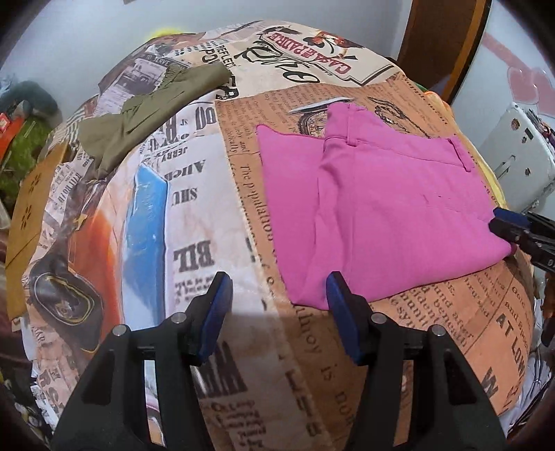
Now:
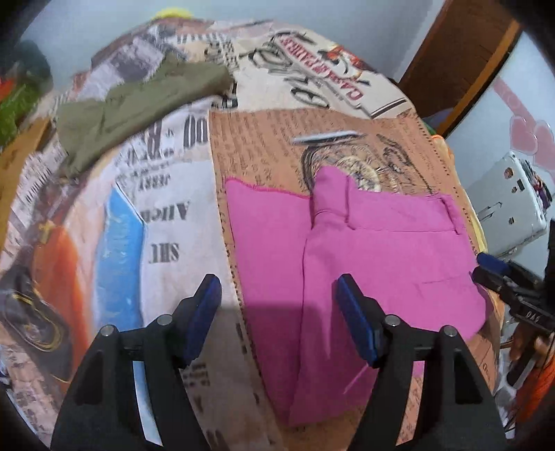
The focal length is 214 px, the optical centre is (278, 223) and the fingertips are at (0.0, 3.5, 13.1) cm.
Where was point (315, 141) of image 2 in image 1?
[310, 108]
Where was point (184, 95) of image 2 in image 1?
[190, 94]
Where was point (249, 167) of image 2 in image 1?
[253, 133]
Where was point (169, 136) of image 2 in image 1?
[184, 124]
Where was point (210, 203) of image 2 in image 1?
[221, 159]
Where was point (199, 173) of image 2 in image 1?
[211, 142]
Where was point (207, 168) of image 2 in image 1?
[217, 137]
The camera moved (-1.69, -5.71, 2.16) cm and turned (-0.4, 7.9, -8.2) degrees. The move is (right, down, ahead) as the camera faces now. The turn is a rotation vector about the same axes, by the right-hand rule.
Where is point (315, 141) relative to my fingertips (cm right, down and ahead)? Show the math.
In image 1: (310, 108)
Lens distortion: too large to triangulate
Depth: about 26.5 cm
Right of the camera: about 4.9 cm
Down from the camera: about -10.9 cm
Offset = (right, down, depth) - fingertips = (4.9, -10.9, 26.5) - (0.0, 3.5, 13.1) = (4.9, -14.4, 13.4) cm
If I closed now, would that point be between the fingertips? no
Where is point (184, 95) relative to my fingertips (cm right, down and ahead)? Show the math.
In image 1: (190, 94)
Lens distortion: too large to triangulate
Depth: about 21.9 cm
Right of the camera: about -12.0 cm
Down from the camera: about -16.4 cm
Offset = (right, down, depth) - fingertips = (-12.0, -16.4, 21.9) - (0.0, 3.5, 13.1) = (-12.0, -19.9, 8.8) cm
If I closed now, would that point be between the fingertips? no
